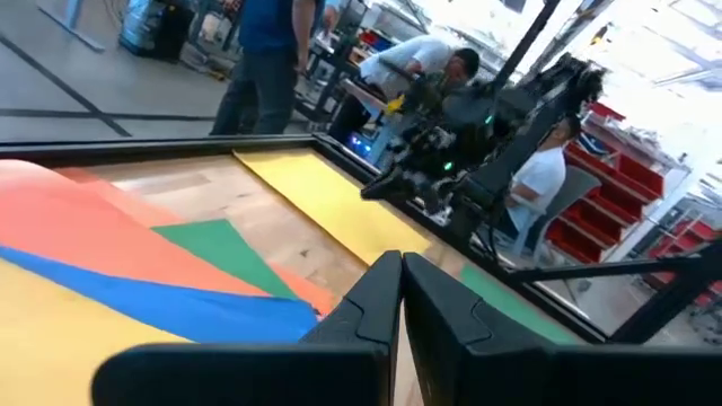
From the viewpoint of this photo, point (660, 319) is 0.63 m away.
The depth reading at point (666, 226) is 3.45 m.
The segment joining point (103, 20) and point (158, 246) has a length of 4.25 m.
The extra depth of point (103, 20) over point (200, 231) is 3.05 m.
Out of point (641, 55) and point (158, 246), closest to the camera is point (158, 246).
